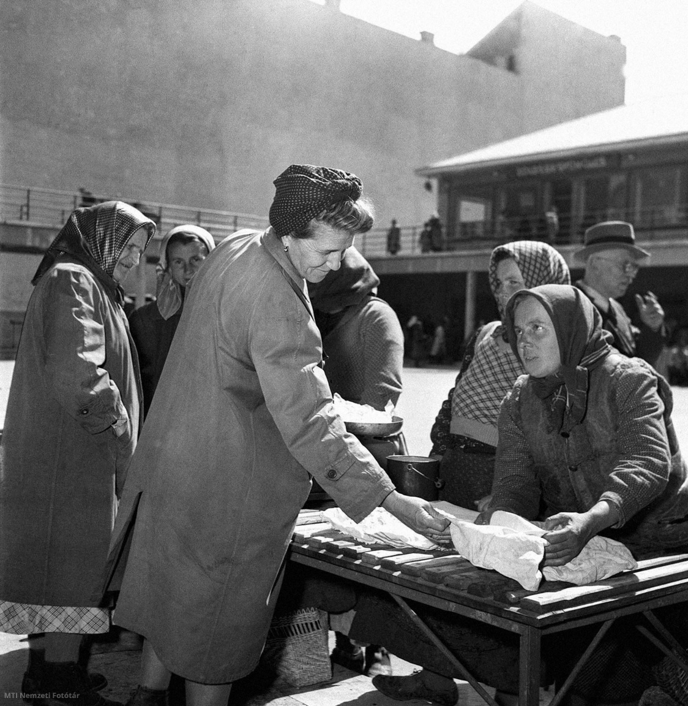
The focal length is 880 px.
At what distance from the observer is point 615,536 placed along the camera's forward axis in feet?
8.69

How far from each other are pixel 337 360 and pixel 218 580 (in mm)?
1638

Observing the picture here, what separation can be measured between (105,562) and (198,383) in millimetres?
930

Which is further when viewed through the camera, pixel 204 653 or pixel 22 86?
pixel 22 86

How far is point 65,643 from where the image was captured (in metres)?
2.98

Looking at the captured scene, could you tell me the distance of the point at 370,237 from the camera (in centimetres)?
2980

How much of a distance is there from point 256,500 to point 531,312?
98cm

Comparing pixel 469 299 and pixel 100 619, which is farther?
pixel 469 299

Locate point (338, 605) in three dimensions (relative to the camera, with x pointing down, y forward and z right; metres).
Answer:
(0.95, 3.29, -0.02)

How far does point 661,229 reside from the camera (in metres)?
22.2

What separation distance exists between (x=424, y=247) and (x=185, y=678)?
2323cm

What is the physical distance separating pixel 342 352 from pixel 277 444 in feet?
4.96

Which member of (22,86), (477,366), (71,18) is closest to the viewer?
(477,366)

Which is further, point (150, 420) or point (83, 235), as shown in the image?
point (83, 235)

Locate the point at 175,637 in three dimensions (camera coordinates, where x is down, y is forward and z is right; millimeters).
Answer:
(733, 2264, -436)

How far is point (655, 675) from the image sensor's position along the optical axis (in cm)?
284

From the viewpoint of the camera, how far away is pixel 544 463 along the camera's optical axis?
2.67 m

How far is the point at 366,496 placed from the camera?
218 cm

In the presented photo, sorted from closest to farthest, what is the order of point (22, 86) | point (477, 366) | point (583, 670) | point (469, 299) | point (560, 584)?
point (560, 584) < point (583, 670) < point (477, 366) < point (22, 86) < point (469, 299)

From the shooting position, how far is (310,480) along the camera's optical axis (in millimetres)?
2375

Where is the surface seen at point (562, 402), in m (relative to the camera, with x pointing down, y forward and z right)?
(0.15, 2.58, 0.64)

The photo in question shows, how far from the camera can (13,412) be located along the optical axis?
3.00 meters

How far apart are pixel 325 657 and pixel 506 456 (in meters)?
1.23
